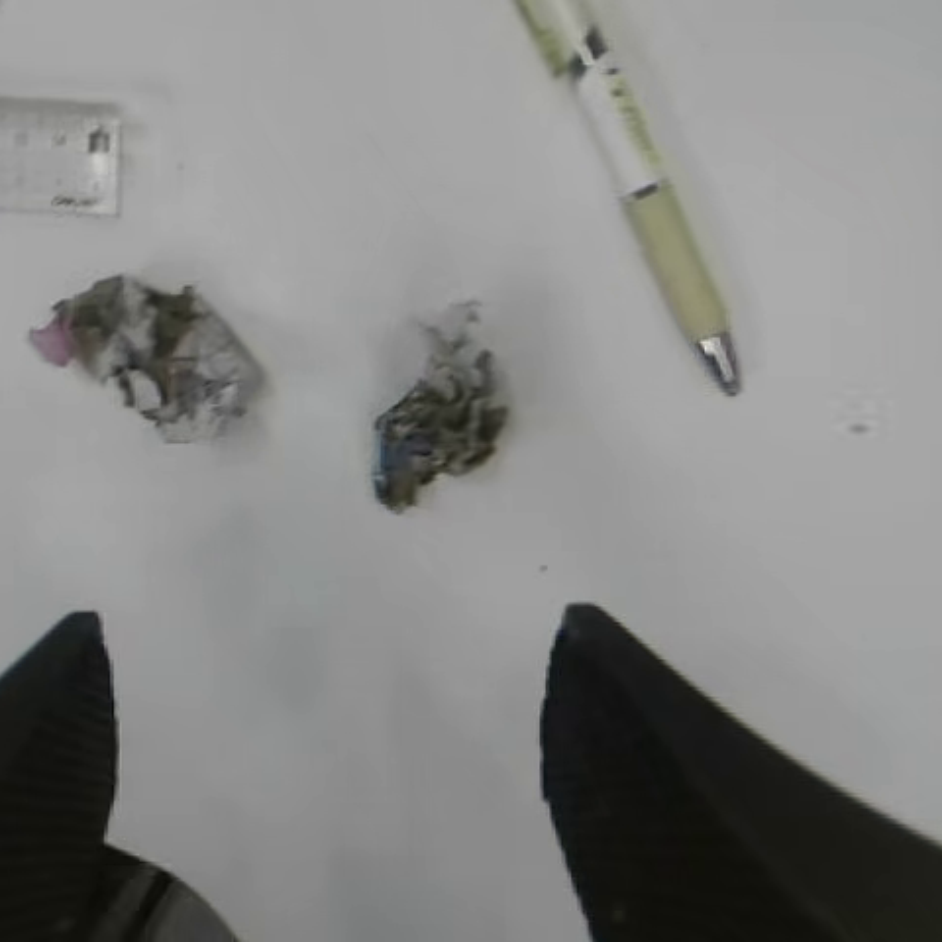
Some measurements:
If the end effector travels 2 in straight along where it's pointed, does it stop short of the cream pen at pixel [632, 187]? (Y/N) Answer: Y
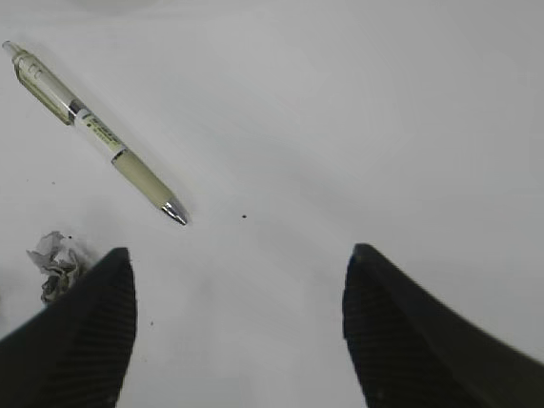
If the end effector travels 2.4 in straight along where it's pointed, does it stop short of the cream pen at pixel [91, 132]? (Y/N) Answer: Y
